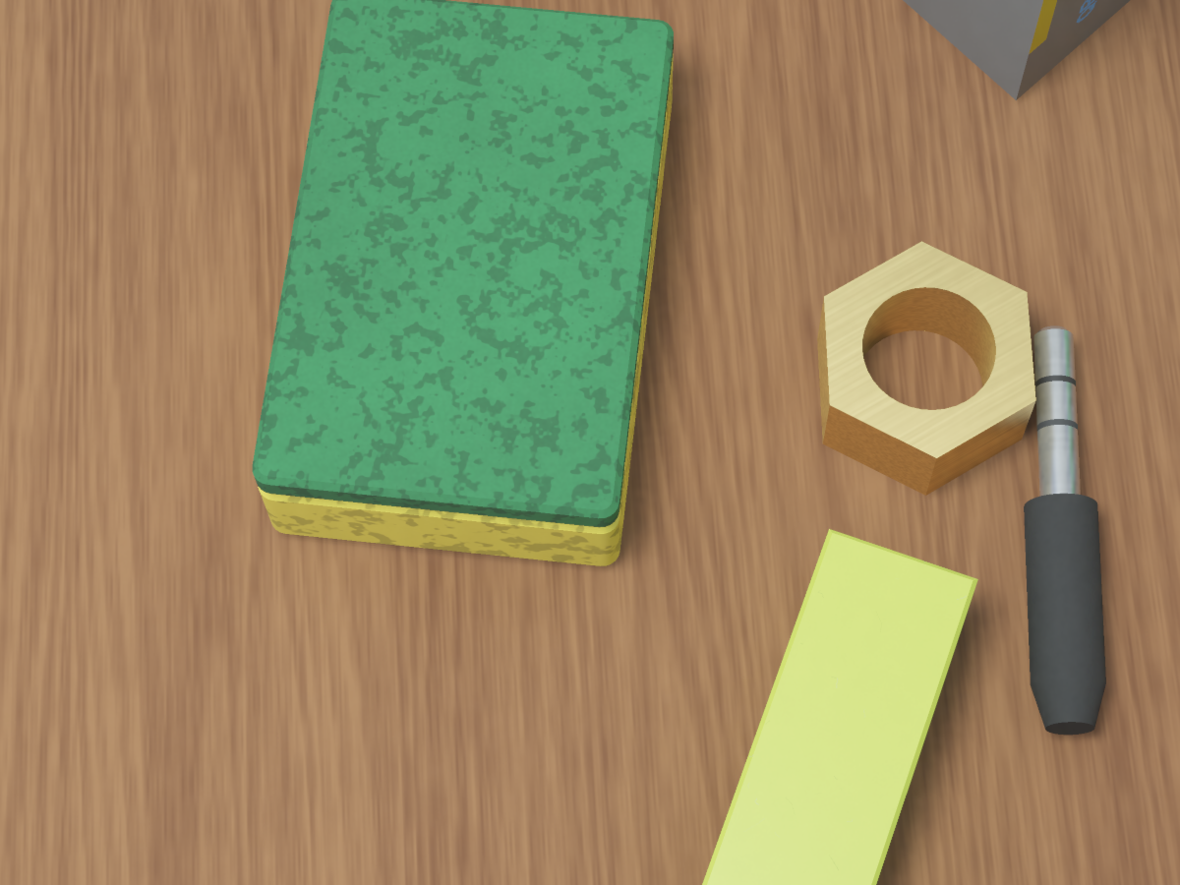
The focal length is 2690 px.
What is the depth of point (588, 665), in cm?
42.2
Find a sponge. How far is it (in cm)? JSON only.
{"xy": [469, 280], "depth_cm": 41.9}
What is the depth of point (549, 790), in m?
0.41
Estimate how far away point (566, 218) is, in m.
0.42
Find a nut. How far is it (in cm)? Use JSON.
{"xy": [948, 312], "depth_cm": 43.3}
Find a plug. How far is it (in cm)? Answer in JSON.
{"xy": [1062, 555], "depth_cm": 41.5}
